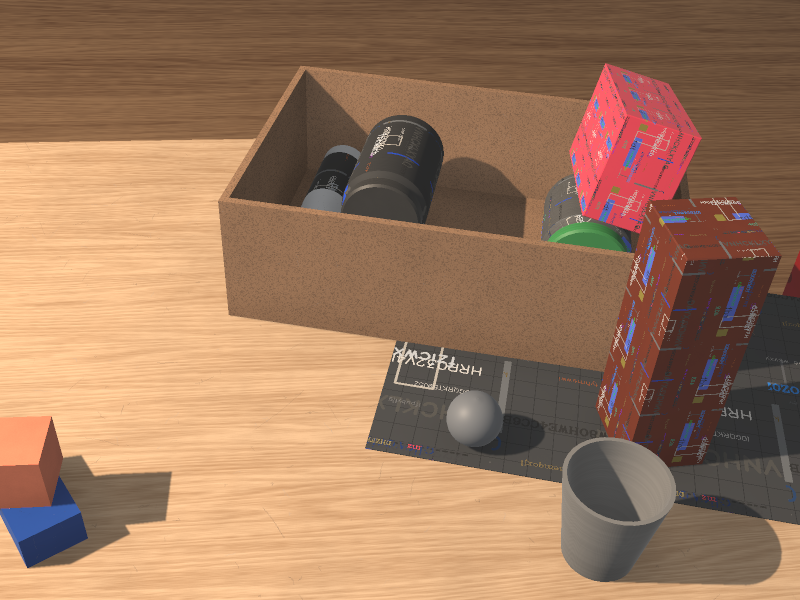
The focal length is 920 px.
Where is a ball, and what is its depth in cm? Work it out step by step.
Pixel: (474, 418)
Opposite edges: (454, 399), (494, 438)
Size in the image = √((494 − 454)² + (438 − 399)²) = 56 px
Real size ≈ 4.1 cm
Distance = focal length × real size ÷ size in the image = 920 × 4.1 ÷ 56 = 67.4 cm
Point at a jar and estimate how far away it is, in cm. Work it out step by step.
Pixel: (396, 171)
Opposite edges: (358, 159), (436, 181)
Size in the image = √((436 − 358)² + (181 − 159)²) = 81 px
Real size ≈ 7.5 cm
Distance = focal length × real size ÷ size in the image = 920 × 7.5 ÷ 81 = 85.2 cm
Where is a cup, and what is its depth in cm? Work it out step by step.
Pixel: (614, 494)
Opposite edges: (616, 579), (619, 439)
Size in the image = √((619 − 616)² + (579 − 439)²) = 140 px
Real size ≈ 9.3 cm
Distance = focal length × real size ÷ size in the image = 920 × 9.3 ÷ 140 = 61.1 cm
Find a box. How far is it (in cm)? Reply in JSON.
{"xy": [630, 148], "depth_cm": 72.6}
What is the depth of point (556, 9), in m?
3.399
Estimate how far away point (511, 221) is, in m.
0.944
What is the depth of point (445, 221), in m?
0.938
